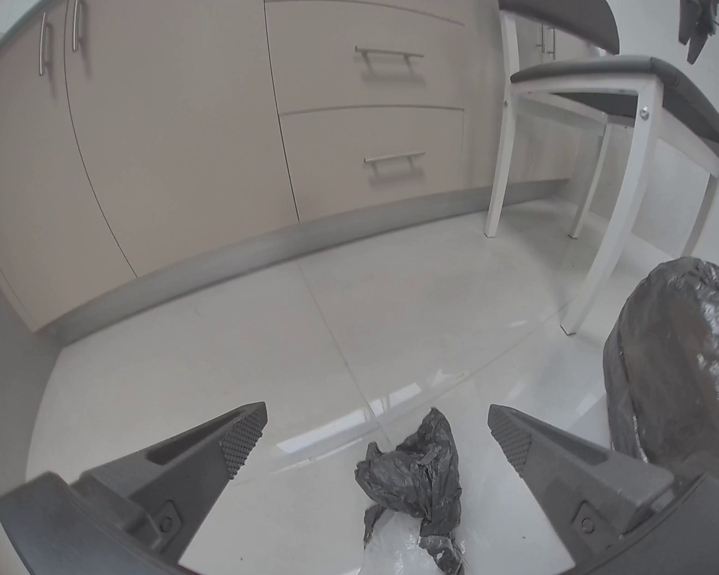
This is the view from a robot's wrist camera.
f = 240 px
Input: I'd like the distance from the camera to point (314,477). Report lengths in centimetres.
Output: 22.2 centimetres
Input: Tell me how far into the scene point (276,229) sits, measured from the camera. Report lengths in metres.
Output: 0.488 metres
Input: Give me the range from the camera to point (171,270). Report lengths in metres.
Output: 0.472 metres
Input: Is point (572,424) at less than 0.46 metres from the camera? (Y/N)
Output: Y
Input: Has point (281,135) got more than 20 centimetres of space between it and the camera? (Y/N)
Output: Y
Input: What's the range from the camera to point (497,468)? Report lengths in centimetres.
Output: 20.4 centimetres
